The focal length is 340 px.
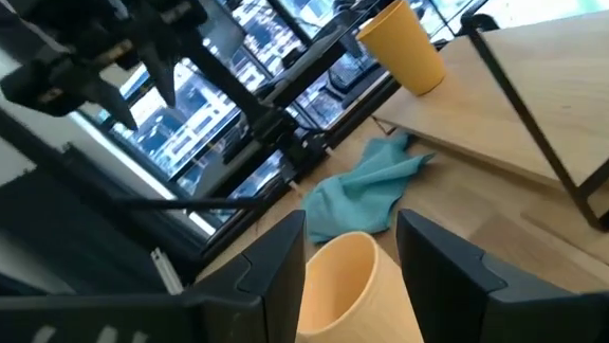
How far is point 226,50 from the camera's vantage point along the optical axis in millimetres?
1174

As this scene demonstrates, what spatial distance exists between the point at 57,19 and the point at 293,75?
2.855 feet

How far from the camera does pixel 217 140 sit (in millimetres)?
3565

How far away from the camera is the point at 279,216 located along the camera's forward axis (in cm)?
68.9

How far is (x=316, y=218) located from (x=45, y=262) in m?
2.90

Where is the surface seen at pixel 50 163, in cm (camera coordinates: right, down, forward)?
(-48.3, -1.6, 67.2)

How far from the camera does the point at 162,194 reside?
11.304 feet

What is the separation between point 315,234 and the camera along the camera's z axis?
0.50m

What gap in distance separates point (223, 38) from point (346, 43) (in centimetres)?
40.8

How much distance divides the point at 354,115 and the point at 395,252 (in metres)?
0.45

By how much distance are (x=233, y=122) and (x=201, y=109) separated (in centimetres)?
33.0

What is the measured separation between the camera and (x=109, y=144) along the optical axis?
10.881ft

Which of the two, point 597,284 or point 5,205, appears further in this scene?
point 5,205

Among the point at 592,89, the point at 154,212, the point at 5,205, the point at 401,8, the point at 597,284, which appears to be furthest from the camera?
the point at 5,205

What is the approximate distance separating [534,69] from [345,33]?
826 millimetres

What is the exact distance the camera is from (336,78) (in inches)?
114.81

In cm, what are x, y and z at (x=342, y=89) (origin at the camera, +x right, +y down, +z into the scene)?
(32.8, -70.9, 293.4)

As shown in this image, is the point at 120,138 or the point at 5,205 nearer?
the point at 5,205

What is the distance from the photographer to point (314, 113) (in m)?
2.98

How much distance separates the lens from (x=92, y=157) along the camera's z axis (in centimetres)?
319.7

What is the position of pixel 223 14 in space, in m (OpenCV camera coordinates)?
(-0.249, -0.486, 1.059)

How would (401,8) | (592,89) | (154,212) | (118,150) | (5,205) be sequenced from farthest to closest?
(118,150) → (5,205) → (154,212) → (401,8) → (592,89)

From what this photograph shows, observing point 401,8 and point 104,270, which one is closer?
point 401,8
